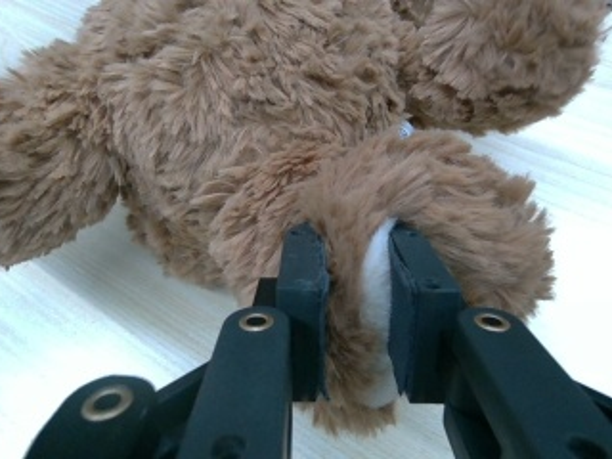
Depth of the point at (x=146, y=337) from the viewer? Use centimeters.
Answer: approximately 20.0 cm
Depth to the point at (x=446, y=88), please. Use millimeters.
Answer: approximately 179 mm
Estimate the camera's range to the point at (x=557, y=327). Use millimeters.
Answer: approximately 189 mm
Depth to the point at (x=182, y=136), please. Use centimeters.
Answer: approximately 16.3 cm
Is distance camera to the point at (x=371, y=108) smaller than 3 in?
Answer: no
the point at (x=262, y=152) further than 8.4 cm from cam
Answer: yes
